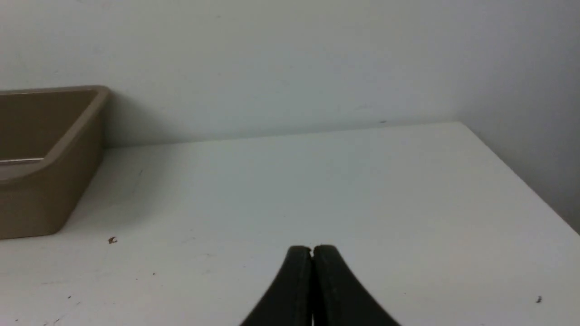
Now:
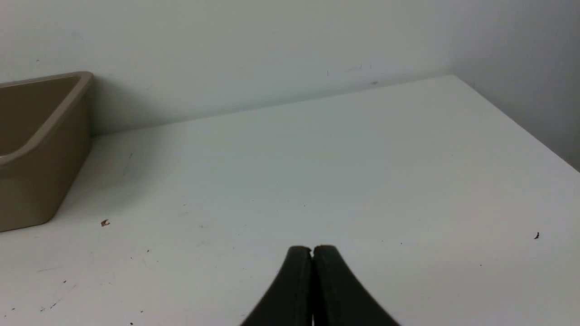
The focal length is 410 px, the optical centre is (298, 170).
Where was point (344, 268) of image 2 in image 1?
on the gripper
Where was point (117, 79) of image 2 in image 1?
[134, 96]
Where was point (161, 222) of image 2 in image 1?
[167, 244]
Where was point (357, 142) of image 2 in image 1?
[364, 180]
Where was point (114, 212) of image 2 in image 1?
[122, 229]
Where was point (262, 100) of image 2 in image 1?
[273, 128]
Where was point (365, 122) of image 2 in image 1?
[373, 160]
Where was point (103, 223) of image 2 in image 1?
[110, 241]
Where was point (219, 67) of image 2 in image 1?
[235, 93]
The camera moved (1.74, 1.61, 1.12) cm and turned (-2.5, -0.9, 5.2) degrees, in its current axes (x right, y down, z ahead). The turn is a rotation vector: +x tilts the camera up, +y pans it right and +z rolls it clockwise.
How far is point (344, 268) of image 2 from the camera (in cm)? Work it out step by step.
Same point in image 1: it moves with the camera, so can't triangulate
Depth by eye ≈ 10.0 cm
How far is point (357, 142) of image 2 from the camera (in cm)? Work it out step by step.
Same point in image 1: (364, 180)
Lens distortion: small
Without the rotation = (364, 180) rotated by (2.5, 0.9, -5.2) degrees = (370, 156)
Shift in y = 156 - 142 = 14 px
Pixels from centre = 156 - 170 = -14 px
Depth = (focal length * move down - pixels from centre * move ahead) / shift = (410 * 1.61 - (-14) * 1.12) / 14 = (660.1 - (-15.68)) / 14 = 675.78 / 14 = 48.3 cm
